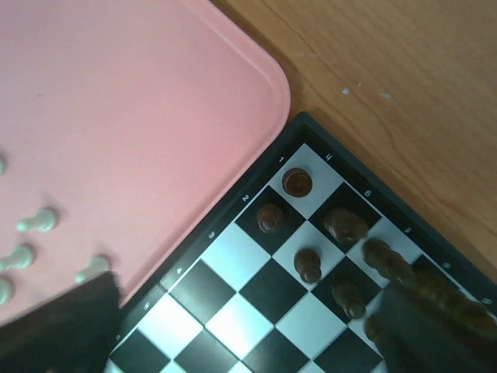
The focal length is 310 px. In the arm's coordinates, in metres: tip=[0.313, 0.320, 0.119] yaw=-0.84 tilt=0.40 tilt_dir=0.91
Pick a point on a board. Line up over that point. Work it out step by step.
Board: at (227, 306)
Where the gripper would land: (264, 233)
Offset right in the picture ≈ -0.023 m
Offset up in the picture ≈ -0.048 m
Picture right, in the arm's axes = (cos(yaw), sin(yaw)) = (cos(-0.84), sin(-0.84)) = (0.667, -0.745)
Picture up, in the arm's axes = (-sin(yaw), cos(yaw)) = (0.745, 0.667)
Move = offset right · picture right + offset up · picture up = -0.023 · (0.667, -0.745) + (-0.048) · (0.745, 0.667) = (-0.051, -0.015) m
Goal = tip + move = (0.313, 0.320) + (-0.051, -0.015) = (0.262, 0.305) m
Distance to move = √((-0.051)² + (-0.015)²) = 0.053 m
Already lined up (within 0.02 m)? 0.053 ≥ 0.02, so no
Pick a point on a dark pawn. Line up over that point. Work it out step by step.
Dark pawn: at (306, 260)
Where the gripper would land: (264, 233)
Offset right in the picture ≈ 0.025 m
Offset up in the picture ≈ -0.013 m
Picture right, in the arm's axes = (cos(yaw), sin(yaw)) = (cos(-0.84), sin(-0.84)) = (0.667, -0.745)
Picture up, in the arm's axes = (-sin(yaw), cos(yaw)) = (0.745, 0.667)
Move = offset right · picture right + offset up · picture up = 0.025 · (0.667, -0.745) + (-0.013) · (0.745, 0.667) = (0.007, -0.027) m
Goal = tip + move = (0.313, 0.320) + (0.007, -0.027) = (0.320, 0.293) m
Distance to move = √(0.007² + (-0.027)²) = 0.028 m
Already lined up (within 0.02 m)? 0.028 ≥ 0.02, so no
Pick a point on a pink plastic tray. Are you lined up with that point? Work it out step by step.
Pink plastic tray: at (140, 105)
Where the gripper would land: (264, 233)
Offset right in the picture ≈ -0.084 m
Offset up in the picture ≈ 0.080 m
Picture right, in the arm's axes = (cos(yaw), sin(yaw)) = (cos(-0.84), sin(-0.84)) = (0.667, -0.745)
Picture up, in the arm's axes = (-sin(yaw), cos(yaw)) = (0.745, 0.667)
Move = offset right · picture right + offset up · picture up = -0.084 · (0.667, -0.745) + 0.080 · (0.745, 0.667) = (0.004, 0.116) m
Goal = tip + move = (0.313, 0.320) + (0.004, 0.116) = (0.317, 0.436) m
Distance to move = √(0.004² + 0.116²) = 0.116 m
Lined up (within 0.02 m)? 0.116 ≥ 0.02, so no
